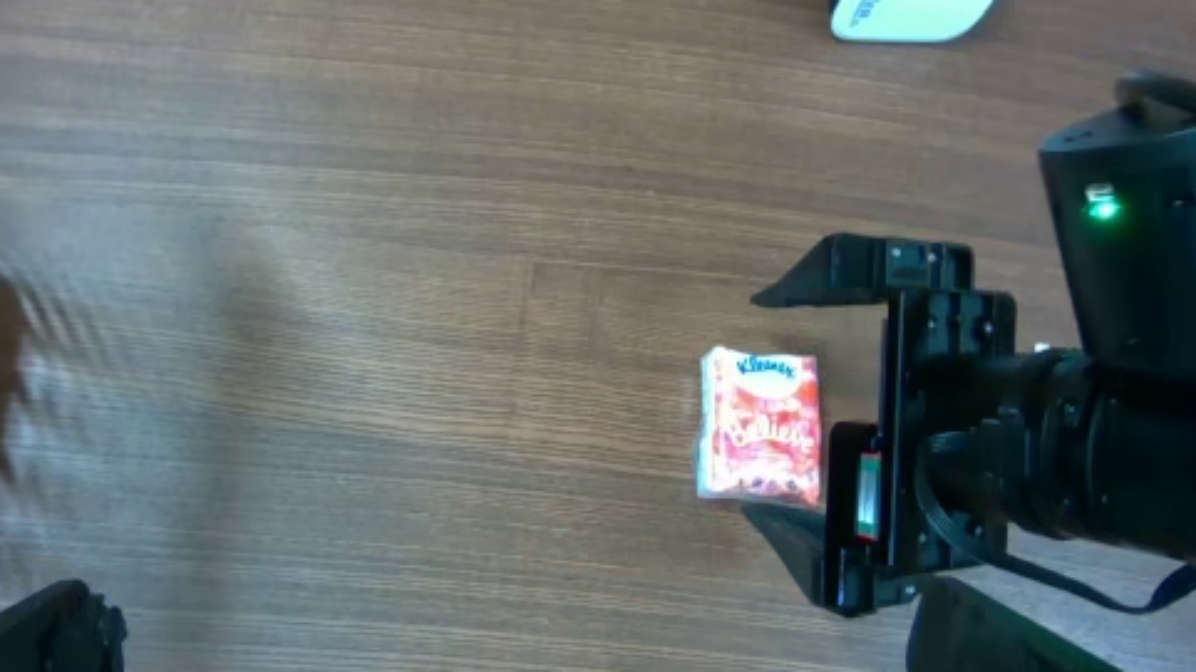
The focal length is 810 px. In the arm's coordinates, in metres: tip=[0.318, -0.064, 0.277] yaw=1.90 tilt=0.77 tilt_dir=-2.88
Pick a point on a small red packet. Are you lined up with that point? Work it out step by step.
Small red packet: at (760, 452)
Going straight down, the gripper lands at: (465, 606)
Error right in the image ≈ 0.132 m
Error up in the image ≈ 0.067 m
Image right, in the arm's axes = (cos(yaw), sin(yaw)) = (cos(1.90), sin(1.90)) = (-0.323, 0.946)
Image up, in the arm's axes = (-sin(yaw), cos(yaw)) = (-0.946, -0.323)
Move = error right * image right + error up * image up = 0.132 * (-0.323, 0.946) + 0.067 * (-0.946, -0.323) = (-0.106, 0.103) m
New position = tip + move = (0.318, -0.064) + (-0.106, 0.103) = (0.212, 0.039) m
Length of the move = sqrt((-0.106)^2 + 0.103^2) = 0.148 m
Lined up (within 0.02 m)? 0.148 >= 0.02, so no
